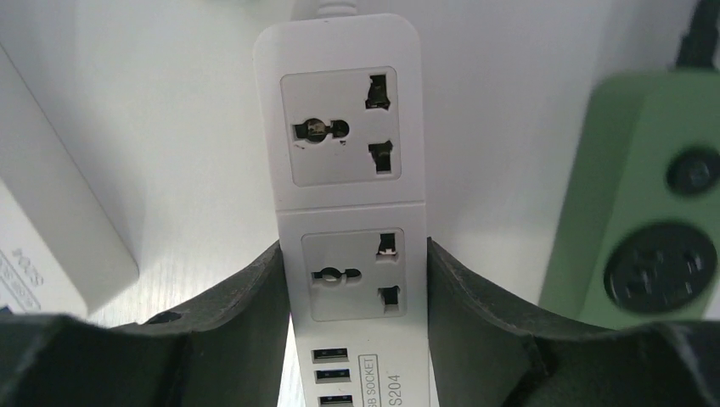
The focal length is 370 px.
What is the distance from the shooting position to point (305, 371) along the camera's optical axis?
0.131 m

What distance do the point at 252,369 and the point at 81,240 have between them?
11.3cm

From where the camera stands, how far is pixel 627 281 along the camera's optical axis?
0.132 m

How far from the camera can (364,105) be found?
10.3 centimetres

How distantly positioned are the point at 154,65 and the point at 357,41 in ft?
0.294

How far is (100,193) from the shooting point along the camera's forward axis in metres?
0.156

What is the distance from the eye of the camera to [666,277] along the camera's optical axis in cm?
13.0

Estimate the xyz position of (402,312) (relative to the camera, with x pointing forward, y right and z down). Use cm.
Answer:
(12.4, 1.3, 3.7)

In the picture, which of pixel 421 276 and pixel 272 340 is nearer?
pixel 272 340

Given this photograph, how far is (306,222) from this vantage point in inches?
4.48

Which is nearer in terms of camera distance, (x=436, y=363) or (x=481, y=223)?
(x=436, y=363)

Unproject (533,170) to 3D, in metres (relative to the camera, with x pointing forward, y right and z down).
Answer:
(0.146, 0.068, -0.013)

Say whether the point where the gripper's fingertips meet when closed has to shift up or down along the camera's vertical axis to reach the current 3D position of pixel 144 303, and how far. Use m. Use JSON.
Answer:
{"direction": "down", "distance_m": 0.031}

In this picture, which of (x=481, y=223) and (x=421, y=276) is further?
(x=481, y=223)

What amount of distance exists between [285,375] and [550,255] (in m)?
0.137

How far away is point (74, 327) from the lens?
3.5 centimetres

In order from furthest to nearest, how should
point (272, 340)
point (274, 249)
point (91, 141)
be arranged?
1. point (91, 141)
2. point (274, 249)
3. point (272, 340)

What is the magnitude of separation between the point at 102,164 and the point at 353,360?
13.1cm

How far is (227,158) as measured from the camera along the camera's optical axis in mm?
150

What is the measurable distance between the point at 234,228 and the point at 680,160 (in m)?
0.166

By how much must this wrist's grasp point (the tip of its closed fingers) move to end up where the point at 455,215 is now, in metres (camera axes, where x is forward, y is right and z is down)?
(0.003, 0.040, -0.012)

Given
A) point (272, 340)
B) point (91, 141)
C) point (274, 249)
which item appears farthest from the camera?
point (91, 141)

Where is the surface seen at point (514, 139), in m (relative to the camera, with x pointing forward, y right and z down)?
(0.143, 0.059, -0.025)

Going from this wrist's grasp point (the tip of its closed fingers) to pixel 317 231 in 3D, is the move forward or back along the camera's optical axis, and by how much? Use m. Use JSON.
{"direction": "back", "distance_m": 0.035}

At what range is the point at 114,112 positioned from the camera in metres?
0.146

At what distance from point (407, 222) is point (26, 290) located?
0.146 meters

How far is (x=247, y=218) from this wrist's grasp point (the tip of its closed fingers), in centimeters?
5.0
